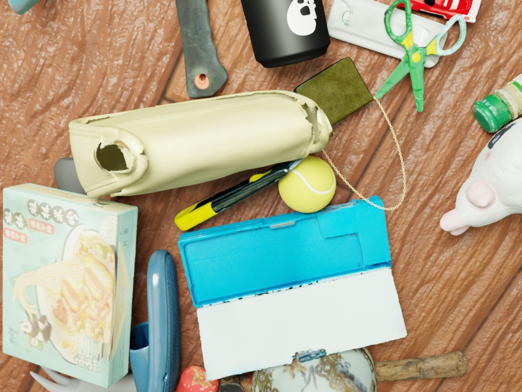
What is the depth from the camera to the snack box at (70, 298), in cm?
58.7
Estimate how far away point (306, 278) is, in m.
0.624
